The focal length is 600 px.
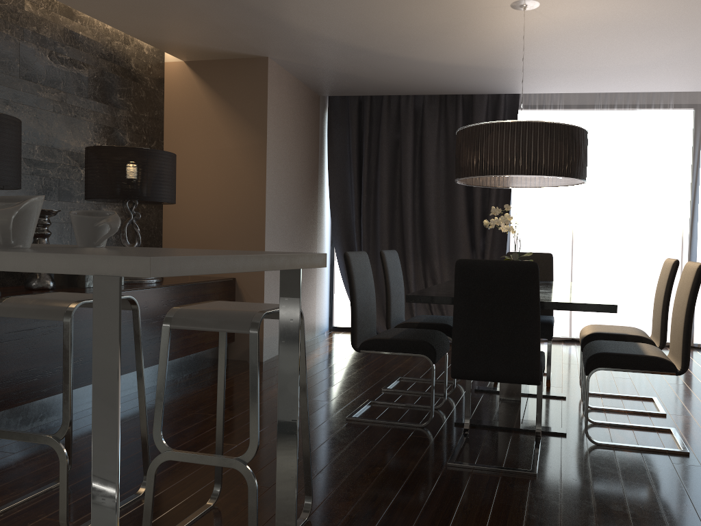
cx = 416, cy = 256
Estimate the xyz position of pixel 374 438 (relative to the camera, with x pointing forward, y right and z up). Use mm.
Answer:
(3147, -224, -949)

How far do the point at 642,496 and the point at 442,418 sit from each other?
1.30 m

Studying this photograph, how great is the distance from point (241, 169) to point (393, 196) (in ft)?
6.09

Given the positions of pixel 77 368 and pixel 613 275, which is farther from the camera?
pixel 613 275

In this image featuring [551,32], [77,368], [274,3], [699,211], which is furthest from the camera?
[699,211]

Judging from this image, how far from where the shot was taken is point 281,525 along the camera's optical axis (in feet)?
5.86

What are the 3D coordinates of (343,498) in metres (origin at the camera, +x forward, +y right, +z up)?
(2.42, -0.29, -0.97)

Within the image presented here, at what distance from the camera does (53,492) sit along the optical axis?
94.5 inches

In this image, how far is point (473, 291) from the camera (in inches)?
107

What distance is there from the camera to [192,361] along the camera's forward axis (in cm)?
453

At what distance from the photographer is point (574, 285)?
13.3ft

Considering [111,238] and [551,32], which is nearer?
[551,32]

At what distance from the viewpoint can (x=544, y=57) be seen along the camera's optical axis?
474 centimetres

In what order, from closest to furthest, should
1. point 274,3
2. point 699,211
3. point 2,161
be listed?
1. point 2,161
2. point 274,3
3. point 699,211

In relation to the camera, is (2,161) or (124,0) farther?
(124,0)

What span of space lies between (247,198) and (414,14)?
2073 mm

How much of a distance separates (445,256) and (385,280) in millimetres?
2328

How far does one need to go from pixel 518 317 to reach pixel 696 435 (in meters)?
1.46

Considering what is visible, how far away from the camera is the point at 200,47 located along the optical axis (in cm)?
471

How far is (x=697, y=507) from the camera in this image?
2422 mm

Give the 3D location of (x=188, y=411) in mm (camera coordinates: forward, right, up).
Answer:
(3534, -1340, -909)

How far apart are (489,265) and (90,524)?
1.82m

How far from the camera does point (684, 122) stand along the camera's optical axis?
6.14m
